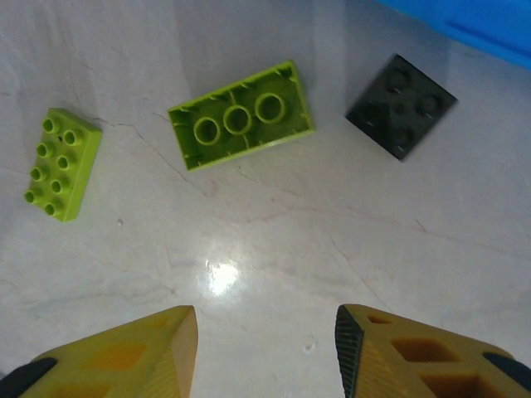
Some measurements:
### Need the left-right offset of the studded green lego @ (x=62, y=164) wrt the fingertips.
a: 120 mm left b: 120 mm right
a

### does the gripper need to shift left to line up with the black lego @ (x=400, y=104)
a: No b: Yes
a

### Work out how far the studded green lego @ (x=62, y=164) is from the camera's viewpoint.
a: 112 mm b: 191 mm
b

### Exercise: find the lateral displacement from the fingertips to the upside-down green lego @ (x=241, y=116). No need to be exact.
11 mm left

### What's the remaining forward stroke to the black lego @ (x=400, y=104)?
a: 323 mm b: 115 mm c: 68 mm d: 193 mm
c

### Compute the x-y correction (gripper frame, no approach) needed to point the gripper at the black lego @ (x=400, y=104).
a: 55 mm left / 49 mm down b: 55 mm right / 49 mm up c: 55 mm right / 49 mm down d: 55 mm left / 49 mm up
b

